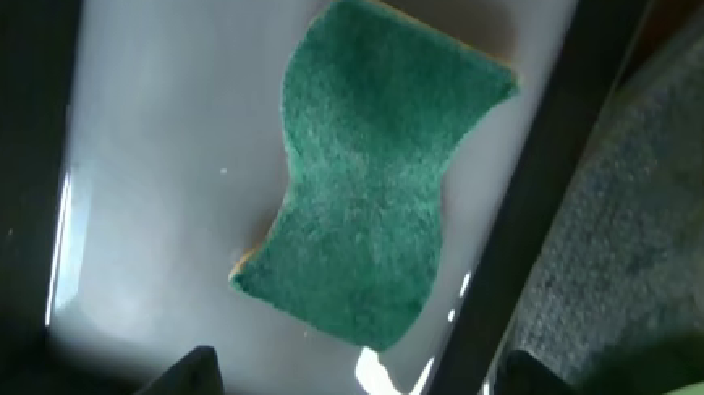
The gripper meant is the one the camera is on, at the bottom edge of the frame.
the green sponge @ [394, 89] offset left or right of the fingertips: Right 1.1 cm.
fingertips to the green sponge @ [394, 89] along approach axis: 9.4 cm.
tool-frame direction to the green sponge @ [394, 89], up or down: Up.
